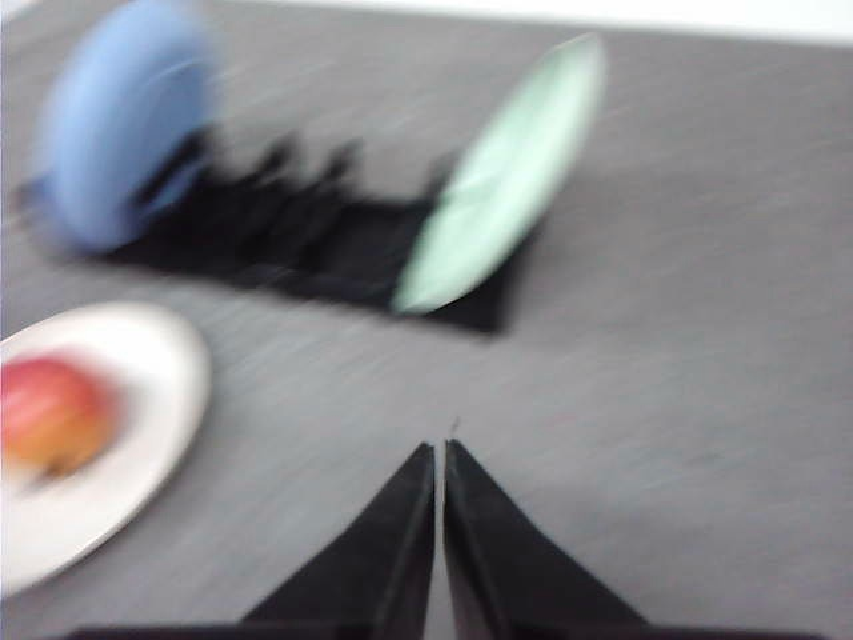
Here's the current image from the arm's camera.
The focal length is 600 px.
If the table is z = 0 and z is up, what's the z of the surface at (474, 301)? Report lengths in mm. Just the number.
30
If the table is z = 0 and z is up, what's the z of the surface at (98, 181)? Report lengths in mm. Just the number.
110
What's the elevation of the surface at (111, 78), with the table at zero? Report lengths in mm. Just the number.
167
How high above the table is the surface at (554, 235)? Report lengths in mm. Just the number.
0
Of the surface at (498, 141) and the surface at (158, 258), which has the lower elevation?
surface at (158, 258)
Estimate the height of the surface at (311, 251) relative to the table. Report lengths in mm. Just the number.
20
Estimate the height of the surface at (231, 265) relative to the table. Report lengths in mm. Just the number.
23
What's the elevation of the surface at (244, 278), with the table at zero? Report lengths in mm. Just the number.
15
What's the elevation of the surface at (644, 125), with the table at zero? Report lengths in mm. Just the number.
0
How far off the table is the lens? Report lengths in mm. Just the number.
364
